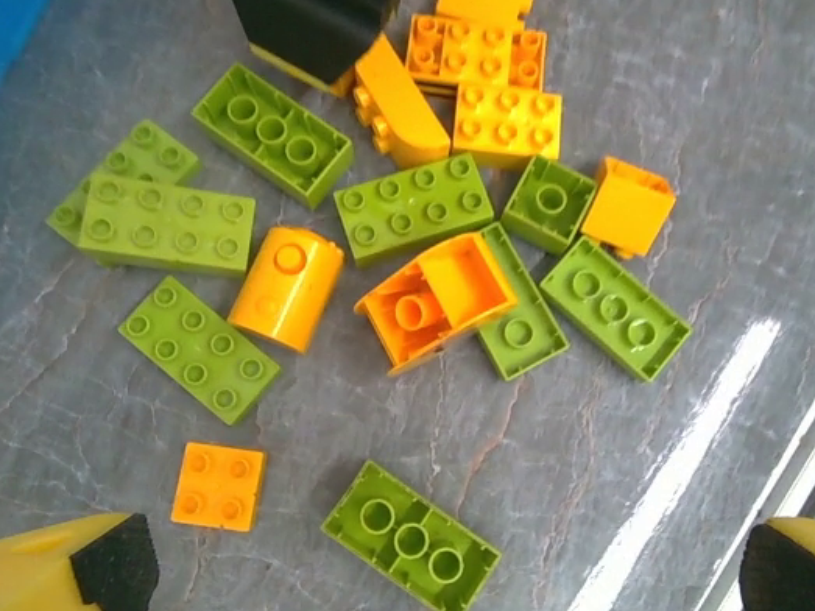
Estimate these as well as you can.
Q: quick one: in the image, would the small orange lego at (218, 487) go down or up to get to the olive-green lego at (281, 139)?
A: up
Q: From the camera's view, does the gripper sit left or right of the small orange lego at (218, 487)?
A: right
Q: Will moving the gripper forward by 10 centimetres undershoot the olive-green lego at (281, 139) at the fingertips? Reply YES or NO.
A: YES
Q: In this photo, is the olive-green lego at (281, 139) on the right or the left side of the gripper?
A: left
